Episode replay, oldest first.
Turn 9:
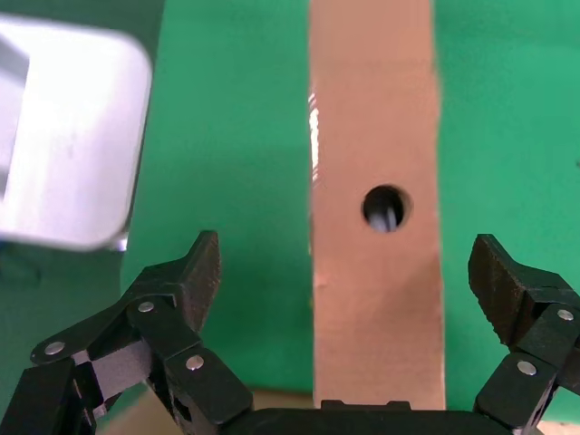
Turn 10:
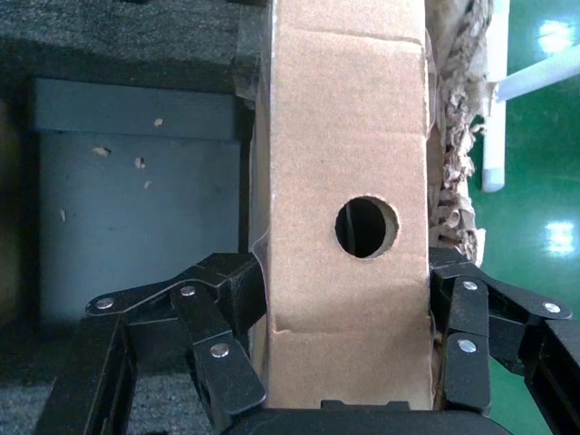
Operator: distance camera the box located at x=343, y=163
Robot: 119mm.
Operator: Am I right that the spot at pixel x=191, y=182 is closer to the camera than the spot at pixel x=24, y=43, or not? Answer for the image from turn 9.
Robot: Yes.
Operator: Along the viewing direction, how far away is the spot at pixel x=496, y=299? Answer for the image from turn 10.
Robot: 113mm.
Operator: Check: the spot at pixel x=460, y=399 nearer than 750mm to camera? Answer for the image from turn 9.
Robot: Yes.
